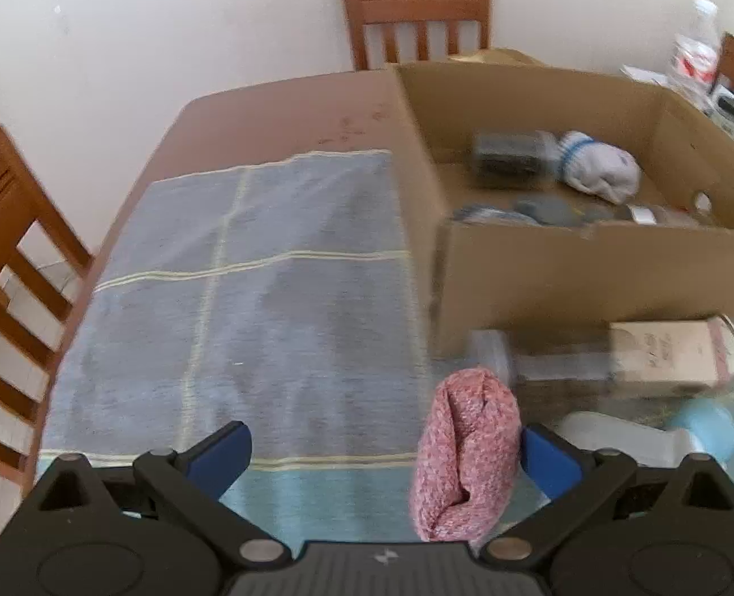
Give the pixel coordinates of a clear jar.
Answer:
[549,362]

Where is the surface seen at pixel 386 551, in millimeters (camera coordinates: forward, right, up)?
(57, 3, -39)

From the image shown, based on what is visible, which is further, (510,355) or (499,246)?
(510,355)

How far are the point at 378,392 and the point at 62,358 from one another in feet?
0.81

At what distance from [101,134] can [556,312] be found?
137.6 centimetres

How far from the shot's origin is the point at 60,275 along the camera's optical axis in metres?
1.44

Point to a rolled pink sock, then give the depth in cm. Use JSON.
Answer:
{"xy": [467, 450], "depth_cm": 12.0}

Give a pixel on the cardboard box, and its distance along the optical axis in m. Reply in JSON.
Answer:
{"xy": [606, 280], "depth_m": 0.189}

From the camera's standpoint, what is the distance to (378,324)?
266 mm

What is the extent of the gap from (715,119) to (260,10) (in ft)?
3.39

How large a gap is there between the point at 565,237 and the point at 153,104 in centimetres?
125.1

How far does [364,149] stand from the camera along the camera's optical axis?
0.42 m

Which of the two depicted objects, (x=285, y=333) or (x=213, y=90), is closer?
(x=285, y=333)

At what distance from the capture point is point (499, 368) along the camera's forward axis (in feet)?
0.61

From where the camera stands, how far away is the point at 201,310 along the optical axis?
0.931 feet

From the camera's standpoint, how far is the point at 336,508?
193 millimetres

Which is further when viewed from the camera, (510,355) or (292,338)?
(292,338)

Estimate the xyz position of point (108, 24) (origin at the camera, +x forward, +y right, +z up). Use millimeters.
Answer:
(808, -715, 766)

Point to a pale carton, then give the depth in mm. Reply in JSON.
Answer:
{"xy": [674, 351], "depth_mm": 199}

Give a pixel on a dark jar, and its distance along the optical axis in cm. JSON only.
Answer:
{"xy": [510, 153], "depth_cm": 32.3}

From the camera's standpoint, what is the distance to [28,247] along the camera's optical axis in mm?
1334

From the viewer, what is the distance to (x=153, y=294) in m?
0.30

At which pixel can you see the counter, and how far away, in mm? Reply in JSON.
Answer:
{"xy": [289, 111], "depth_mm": 500}
